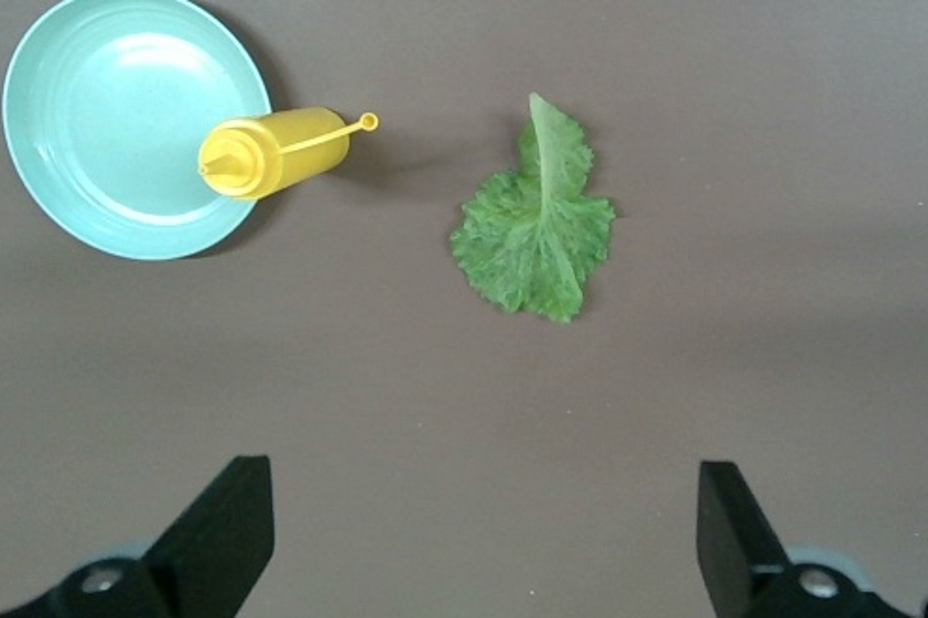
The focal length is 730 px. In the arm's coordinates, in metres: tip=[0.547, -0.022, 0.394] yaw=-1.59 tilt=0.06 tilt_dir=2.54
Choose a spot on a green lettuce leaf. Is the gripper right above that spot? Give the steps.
Green lettuce leaf: pixel (538, 230)
Where the gripper would land: (536, 210)
Offset right in the picture ≈ 0.001 m
Offset up in the picture ≈ -0.014 m
Picture right, in the arm's axes = (cos(yaw), sin(yaw)) = (cos(-1.59), sin(-1.59)) = (-0.019, -1.000)
Picture up, in the arm's axes = (-sin(yaw), cos(yaw)) = (1.000, -0.019)
Move = offset right * picture right + offset up * picture up = 0.001 * (-0.019, -1.000) + (-0.014) * (1.000, -0.019) = (-0.014, -0.001) m
Target = tip + move = (0.547, -0.022) + (-0.014, -0.001) = (0.533, -0.023) m
Length of the move = sqrt((-0.014)^2 + (-0.001)^2) = 0.014 m
Lined up (within 0.02 m)? 0.014 < 0.02, so yes
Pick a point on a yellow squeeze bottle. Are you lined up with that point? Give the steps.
Yellow squeeze bottle: pixel (271, 154)
Where the gripper would land: (536, 210)
Offset right in the picture ≈ -0.145 m
Offset up in the picture ≈ 0.053 m
Picture right, in the arm's axes = (cos(yaw), sin(yaw)) = (cos(-1.59), sin(-1.59)) = (-0.019, -1.000)
Picture up, in the arm's axes = (-sin(yaw), cos(yaw)) = (1.000, -0.019)
Move = offset right * picture right + offset up * picture up = -0.145 * (-0.019, -1.000) + 0.053 * (1.000, -0.019) = (0.056, 0.144) m
Target = tip + move = (0.547, -0.022) + (0.056, 0.144) = (0.603, 0.122) m
Length of the move = sqrt(0.056^2 + 0.144^2) = 0.155 m
Lined up (within 0.02 m)? 0.155 >= 0.02, so no
